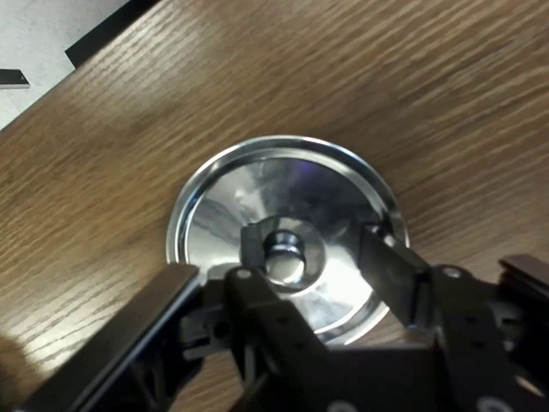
The 3D distance between the lid at (294, 182) and the small round knob at (285, 266) comes to 33 millimeters.
Comparing the small round knob at (285, 266) with pixel (262, 355), the object at greater depth is the small round knob at (285, 266).
The depth of the lid at (294, 182) is 161 millimeters.
